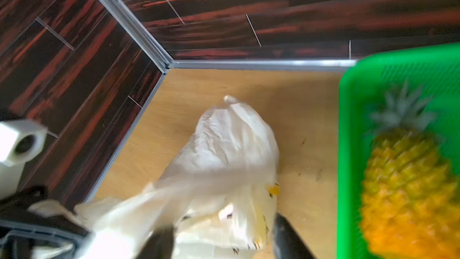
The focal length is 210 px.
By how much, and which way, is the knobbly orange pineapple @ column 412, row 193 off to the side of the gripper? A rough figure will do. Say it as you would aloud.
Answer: Twenty-three centimetres to the right.
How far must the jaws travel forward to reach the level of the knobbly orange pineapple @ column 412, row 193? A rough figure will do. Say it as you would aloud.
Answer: Twelve centimetres.
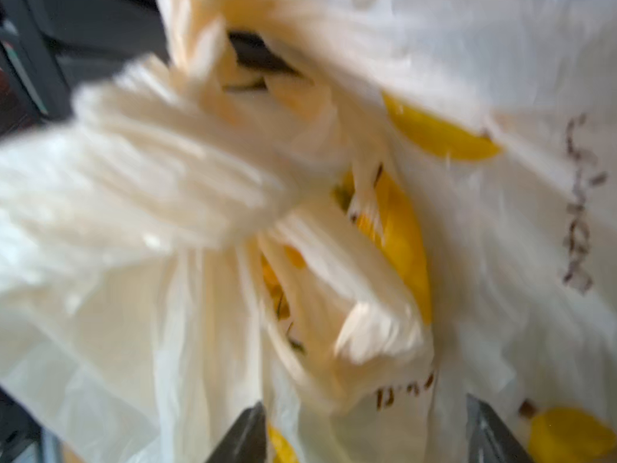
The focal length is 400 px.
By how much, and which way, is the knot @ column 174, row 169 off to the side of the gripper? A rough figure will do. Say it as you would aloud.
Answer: Three centimetres to the left.
